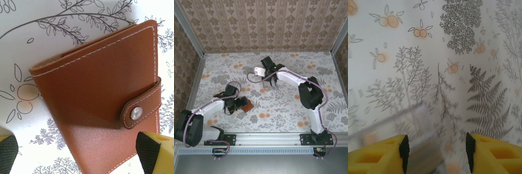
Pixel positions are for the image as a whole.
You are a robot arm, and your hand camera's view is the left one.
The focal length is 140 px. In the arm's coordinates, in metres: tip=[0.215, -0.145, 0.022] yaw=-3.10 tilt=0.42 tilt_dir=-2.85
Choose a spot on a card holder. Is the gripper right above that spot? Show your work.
Card holder: pixel (100, 90)
Where the gripper would land: (75, 138)
Error right in the picture ≈ 0.013 m
Error up in the picture ≈ 0.034 m
Picture right, in the arm's axes = (cos(yaw), sin(yaw)) = (cos(-3.10), sin(-3.10)) = (-0.999, -0.042)
Picture up, in the arm's axes = (-sin(yaw), cos(yaw)) = (0.042, -0.999)
Move = error right × picture right + error up × picture up = 0.013 × (-0.999, -0.042) + 0.034 × (0.042, -0.999) = (-0.012, -0.035) m
Target = tip + move = (0.215, -0.145) + (-0.012, -0.035) = (0.203, -0.180) m
Length of the move = √((-0.012)² + (-0.035)²) = 0.037 m
Lined up (within 0.02 m)? 0.037 ≥ 0.02, so no
